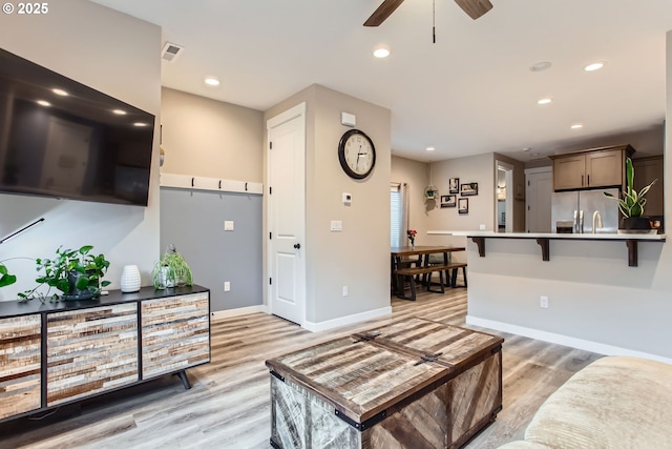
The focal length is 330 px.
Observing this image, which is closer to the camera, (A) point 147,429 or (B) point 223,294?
(A) point 147,429

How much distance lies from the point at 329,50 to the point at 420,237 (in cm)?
522

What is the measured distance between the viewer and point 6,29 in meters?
1.94

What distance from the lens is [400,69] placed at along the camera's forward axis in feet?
10.5

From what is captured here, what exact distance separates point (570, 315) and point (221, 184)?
3.86 m

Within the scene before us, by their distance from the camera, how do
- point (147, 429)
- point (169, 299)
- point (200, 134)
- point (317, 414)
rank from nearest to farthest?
point (317, 414), point (147, 429), point (169, 299), point (200, 134)

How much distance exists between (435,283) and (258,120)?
454 centimetres

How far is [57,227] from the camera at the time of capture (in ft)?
6.87

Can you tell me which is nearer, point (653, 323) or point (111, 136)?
point (111, 136)

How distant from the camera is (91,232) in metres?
2.22

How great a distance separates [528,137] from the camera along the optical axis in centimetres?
560

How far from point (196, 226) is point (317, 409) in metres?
2.94

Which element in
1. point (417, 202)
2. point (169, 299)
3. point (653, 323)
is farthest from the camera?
point (417, 202)

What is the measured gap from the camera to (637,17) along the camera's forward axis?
2.39 meters

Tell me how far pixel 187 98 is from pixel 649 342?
4.90 m

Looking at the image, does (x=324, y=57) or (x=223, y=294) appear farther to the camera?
(x=223, y=294)

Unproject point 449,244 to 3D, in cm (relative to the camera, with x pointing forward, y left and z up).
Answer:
(720, -246, -43)

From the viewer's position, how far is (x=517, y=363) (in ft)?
8.80

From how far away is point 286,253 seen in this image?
3887 mm

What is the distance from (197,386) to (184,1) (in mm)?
2595

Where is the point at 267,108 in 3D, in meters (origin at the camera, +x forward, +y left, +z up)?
(4.22, 0.87, 1.46)

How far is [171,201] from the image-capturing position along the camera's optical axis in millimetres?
3605

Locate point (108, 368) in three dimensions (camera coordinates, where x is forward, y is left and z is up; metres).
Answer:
(1.91, 1.30, -0.82)
